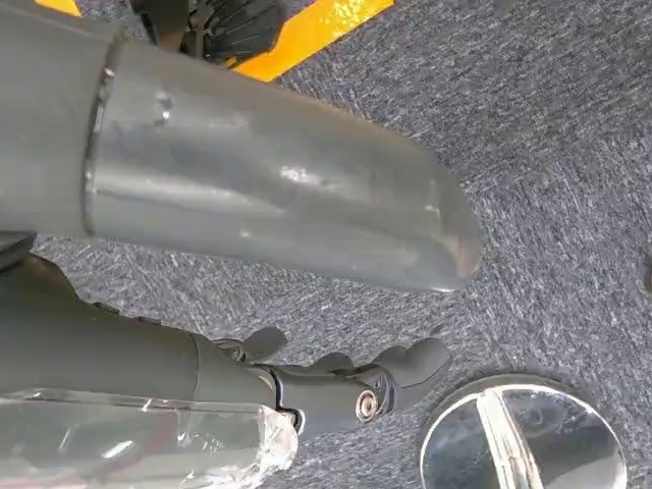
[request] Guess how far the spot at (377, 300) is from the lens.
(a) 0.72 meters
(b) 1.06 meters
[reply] a
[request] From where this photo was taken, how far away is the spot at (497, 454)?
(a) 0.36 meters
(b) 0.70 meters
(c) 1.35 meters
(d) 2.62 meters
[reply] b
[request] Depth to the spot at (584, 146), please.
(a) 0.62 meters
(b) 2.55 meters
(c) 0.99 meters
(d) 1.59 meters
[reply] a
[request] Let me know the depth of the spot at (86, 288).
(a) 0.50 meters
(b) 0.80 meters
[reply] b
